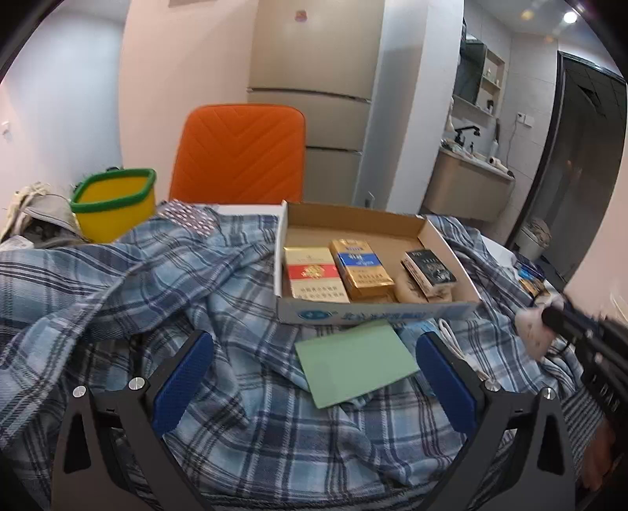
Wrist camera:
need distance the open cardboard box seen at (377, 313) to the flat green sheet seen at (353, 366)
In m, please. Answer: Looks like 0.060 meters.
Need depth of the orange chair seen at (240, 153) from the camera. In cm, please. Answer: The orange chair seen at (240, 153) sits about 54.8 centimeters away.
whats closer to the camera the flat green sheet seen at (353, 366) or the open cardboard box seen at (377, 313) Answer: The nearer one is the flat green sheet.
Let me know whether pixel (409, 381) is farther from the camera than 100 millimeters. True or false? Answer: true
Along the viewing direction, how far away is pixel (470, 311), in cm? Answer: The depth is 24.3 centimeters.
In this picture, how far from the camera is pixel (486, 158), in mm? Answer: Close to 1452 millimeters.
